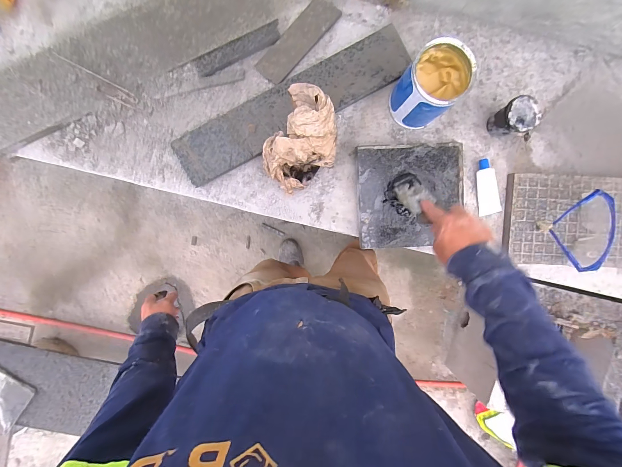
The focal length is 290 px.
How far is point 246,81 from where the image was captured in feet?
1.784

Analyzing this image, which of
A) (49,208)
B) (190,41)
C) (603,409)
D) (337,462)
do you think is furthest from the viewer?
(49,208)

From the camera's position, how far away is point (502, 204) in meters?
0.580

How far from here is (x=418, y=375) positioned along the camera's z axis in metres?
1.330

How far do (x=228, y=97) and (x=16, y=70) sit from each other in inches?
14.21

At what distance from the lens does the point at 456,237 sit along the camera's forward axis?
0.388 metres

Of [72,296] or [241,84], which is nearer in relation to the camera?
[241,84]

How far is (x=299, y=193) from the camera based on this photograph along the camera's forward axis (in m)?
0.562

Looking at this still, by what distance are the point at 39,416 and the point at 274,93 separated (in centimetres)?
139.2

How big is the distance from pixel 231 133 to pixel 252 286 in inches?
11.24

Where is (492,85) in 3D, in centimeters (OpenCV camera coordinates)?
(36.1, -29.4, 56.7)

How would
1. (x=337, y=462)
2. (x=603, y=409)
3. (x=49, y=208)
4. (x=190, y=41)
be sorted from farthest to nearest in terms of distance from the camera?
1. (x=49, y=208)
2. (x=190, y=41)
3. (x=603, y=409)
4. (x=337, y=462)

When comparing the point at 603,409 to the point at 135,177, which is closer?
the point at 603,409

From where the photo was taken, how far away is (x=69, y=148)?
52.5 centimetres

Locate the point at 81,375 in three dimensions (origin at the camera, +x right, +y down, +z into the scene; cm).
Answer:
(-81.2, 50.2, 100.9)

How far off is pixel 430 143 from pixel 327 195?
22.1 cm

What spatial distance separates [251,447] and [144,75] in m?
0.597

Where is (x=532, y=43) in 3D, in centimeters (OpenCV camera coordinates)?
(43.2, -37.1, 55.7)

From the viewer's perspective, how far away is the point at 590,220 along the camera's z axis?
55.2cm

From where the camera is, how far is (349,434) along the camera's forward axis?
0.202 metres

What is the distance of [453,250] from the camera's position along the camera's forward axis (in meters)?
0.388

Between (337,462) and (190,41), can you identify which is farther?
(190,41)

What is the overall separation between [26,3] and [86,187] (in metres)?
0.860
